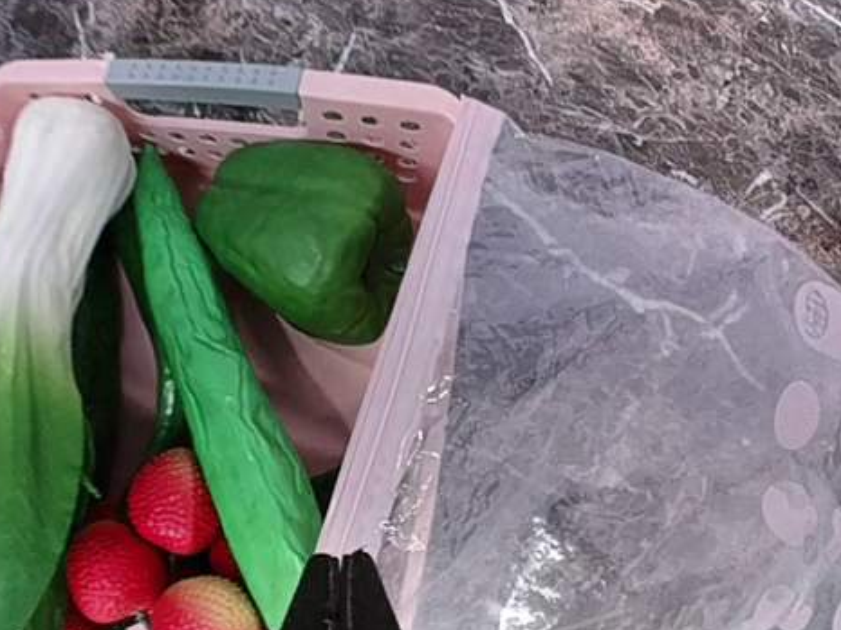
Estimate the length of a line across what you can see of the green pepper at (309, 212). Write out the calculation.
True size ≈ 6.8 cm
Opposite edges: (275, 311), (334, 144)
Apparent size = √((334 - 275)² + (311 - 144)²) = 177 px
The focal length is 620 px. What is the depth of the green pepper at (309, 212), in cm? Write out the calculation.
Distance = focal length · true size / apparent size = 620 · 6.8 / 177 = 23.8 cm
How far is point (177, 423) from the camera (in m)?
0.24
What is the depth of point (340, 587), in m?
0.08
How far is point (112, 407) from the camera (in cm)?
27.0
